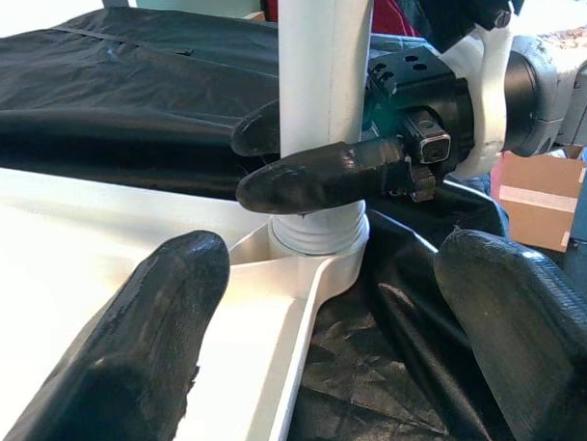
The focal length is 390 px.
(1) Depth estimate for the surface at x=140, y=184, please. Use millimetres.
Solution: 275
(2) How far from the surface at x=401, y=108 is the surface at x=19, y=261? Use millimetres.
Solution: 233
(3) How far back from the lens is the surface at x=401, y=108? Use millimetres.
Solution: 165
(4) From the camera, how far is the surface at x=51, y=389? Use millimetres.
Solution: 56
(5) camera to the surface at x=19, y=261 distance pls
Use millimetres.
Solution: 234
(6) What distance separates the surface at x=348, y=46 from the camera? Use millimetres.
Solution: 154
